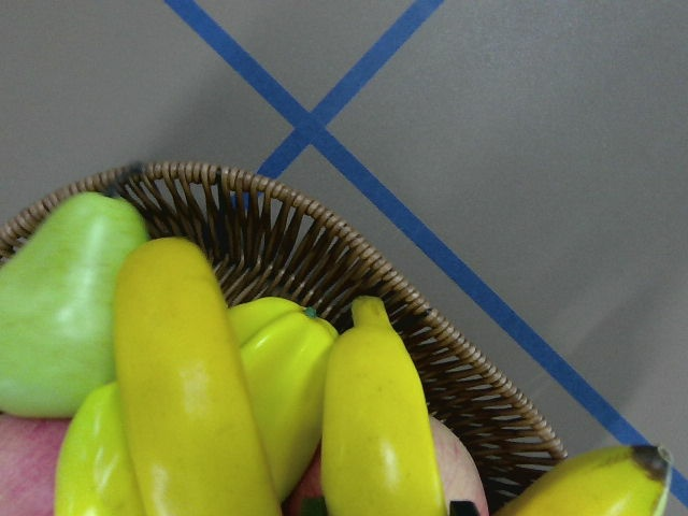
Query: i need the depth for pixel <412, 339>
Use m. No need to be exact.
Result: 0.21 m
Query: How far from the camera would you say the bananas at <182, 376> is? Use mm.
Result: 141 mm
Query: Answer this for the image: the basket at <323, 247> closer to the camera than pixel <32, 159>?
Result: yes
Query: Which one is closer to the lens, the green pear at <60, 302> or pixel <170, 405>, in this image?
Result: pixel <170, 405>
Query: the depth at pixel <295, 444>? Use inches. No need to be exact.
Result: 6 in
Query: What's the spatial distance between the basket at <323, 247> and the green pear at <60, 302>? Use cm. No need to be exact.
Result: 10 cm
